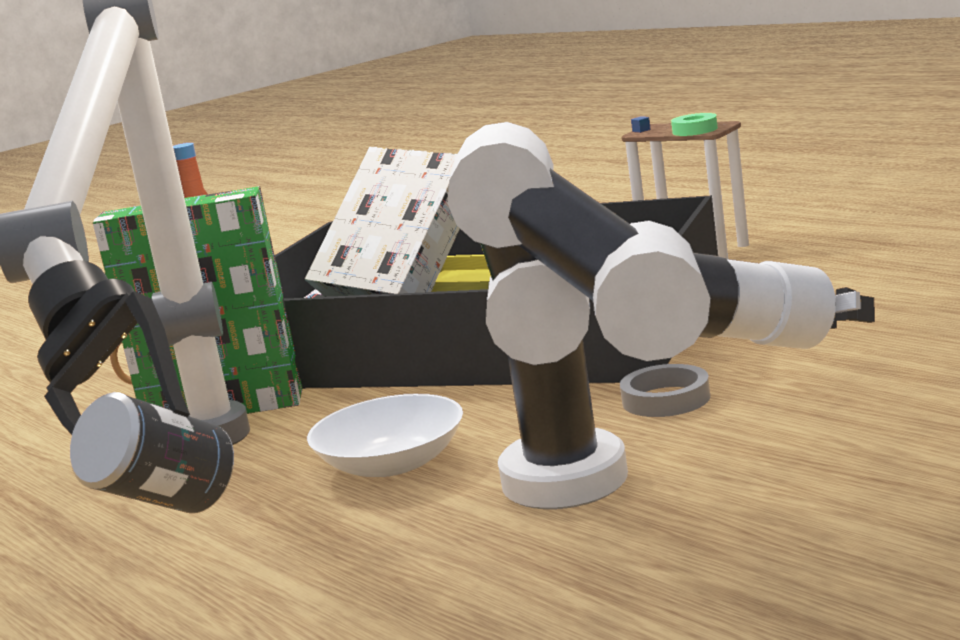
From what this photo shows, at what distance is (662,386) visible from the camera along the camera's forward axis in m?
1.571

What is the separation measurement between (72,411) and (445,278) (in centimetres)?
80.3

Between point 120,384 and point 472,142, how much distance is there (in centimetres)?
84.0

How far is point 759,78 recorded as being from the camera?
3525mm

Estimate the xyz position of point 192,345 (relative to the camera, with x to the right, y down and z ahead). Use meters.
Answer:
(-0.331, 0.029, 1.577)

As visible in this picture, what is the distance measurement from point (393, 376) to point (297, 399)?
12.2 centimetres

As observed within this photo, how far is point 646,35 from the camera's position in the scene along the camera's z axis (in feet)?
15.623

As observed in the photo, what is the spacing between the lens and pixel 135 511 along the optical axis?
146.7 cm

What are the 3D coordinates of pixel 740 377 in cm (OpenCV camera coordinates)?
(29.7, 6.6, 156.6)

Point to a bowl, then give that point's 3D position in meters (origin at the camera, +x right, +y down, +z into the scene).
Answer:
[386,434], at (-0.105, 0.128, 1.537)

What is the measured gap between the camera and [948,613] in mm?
1039

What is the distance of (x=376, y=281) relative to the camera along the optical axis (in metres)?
1.745

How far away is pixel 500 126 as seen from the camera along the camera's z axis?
1296mm

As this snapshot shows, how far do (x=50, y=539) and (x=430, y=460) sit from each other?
15.95 inches

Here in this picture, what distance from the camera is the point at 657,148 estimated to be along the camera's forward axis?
6.896 ft

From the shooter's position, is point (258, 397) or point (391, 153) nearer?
point (258, 397)

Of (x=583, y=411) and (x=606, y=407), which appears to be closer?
(x=583, y=411)

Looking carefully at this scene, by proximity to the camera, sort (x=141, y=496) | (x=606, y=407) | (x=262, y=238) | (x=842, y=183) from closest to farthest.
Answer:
(x=141, y=496) < (x=606, y=407) < (x=262, y=238) < (x=842, y=183)
